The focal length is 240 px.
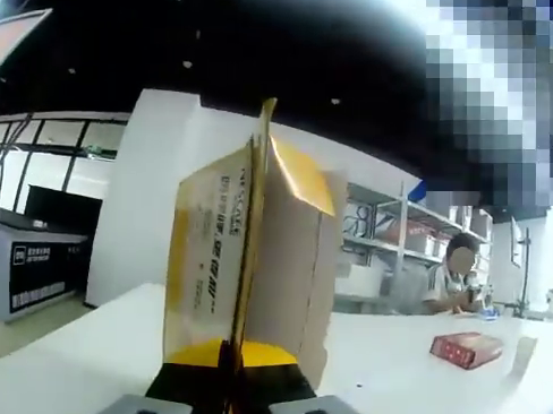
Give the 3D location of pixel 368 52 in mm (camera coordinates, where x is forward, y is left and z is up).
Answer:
(1733, -890, 1409)

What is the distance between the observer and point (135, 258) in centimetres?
214.5

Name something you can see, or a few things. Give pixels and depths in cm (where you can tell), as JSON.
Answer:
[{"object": "red box", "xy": [466, 348]}, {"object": "dark counter", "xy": [35, 267], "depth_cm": 114.1}, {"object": "white table", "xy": [52, 374]}, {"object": "seated person", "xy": [454, 276]}]

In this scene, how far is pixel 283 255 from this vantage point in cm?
10.9

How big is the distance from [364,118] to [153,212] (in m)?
2.635

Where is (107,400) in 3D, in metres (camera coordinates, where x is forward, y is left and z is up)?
(0.136, 0.167, -0.199)

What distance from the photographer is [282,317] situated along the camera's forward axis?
0.353ft

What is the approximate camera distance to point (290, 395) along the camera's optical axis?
60mm

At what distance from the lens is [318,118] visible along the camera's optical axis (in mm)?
2784

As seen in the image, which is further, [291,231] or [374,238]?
[374,238]

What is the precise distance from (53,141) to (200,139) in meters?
2.385

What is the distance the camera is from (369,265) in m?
2.955

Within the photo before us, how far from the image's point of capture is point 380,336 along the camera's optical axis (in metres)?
0.636

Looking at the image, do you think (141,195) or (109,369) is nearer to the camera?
(109,369)

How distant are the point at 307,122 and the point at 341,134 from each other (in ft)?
1.572

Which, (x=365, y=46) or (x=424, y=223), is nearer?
(x=365, y=46)

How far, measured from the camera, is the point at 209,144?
2614mm

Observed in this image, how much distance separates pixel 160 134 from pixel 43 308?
85.70 inches
